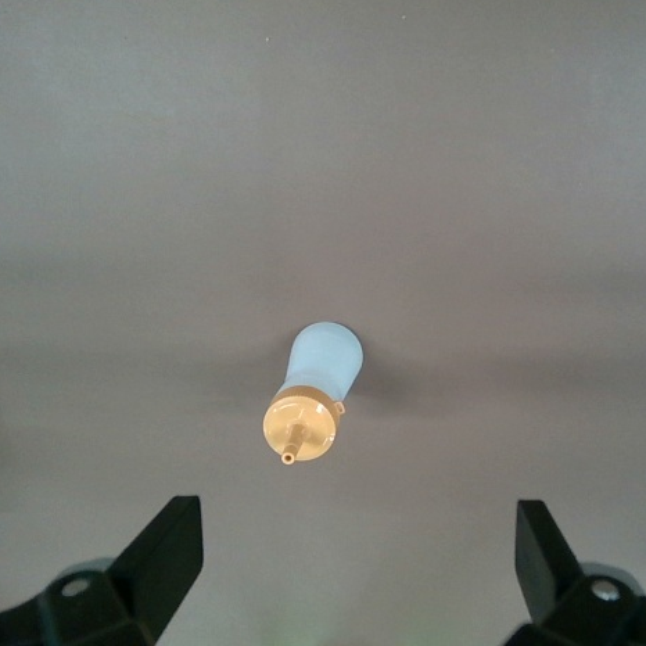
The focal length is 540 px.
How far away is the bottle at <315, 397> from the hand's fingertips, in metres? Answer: 0.232 m
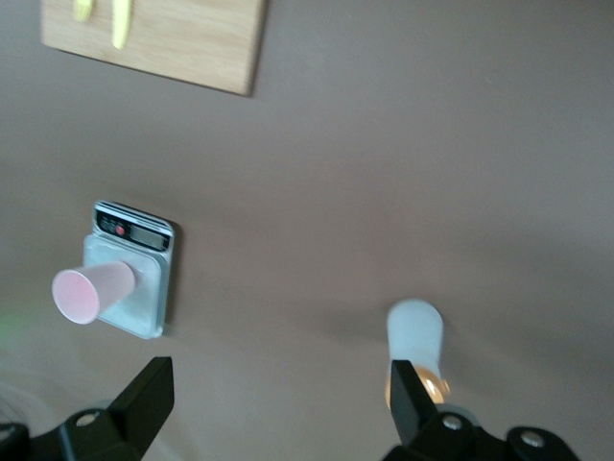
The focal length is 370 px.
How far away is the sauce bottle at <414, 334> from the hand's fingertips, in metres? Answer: 0.290 m
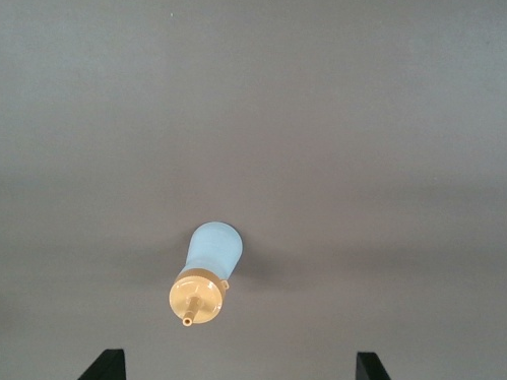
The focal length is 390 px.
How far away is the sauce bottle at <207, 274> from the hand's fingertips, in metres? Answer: 0.236 m
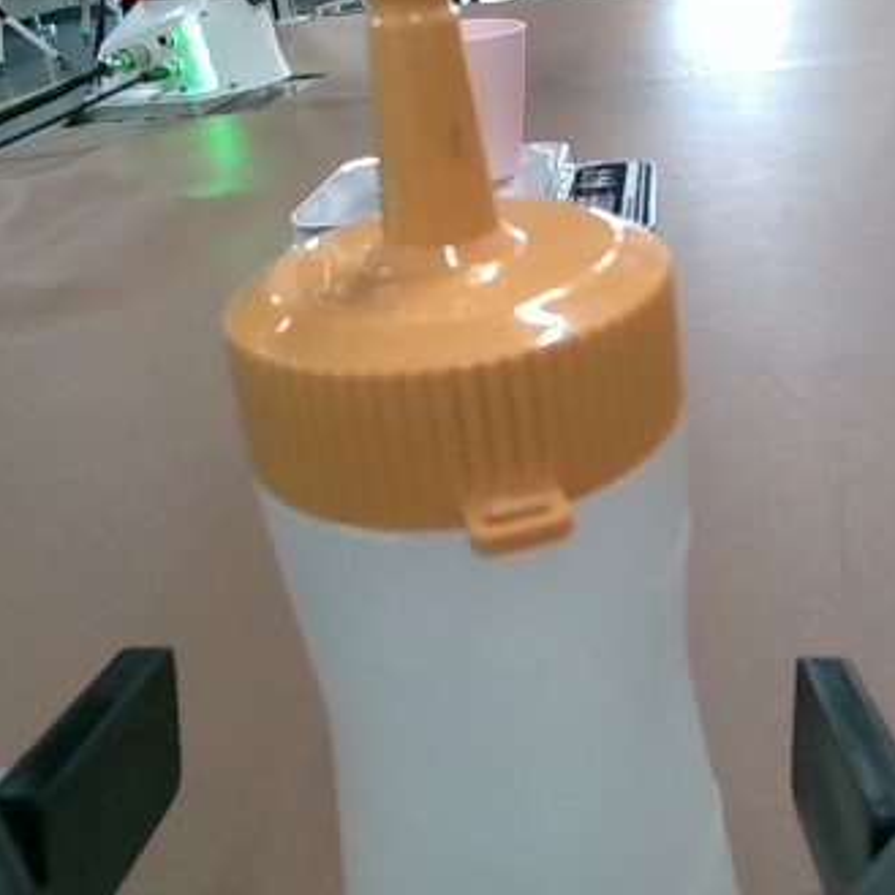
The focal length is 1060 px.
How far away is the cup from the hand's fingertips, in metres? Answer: 0.440 m
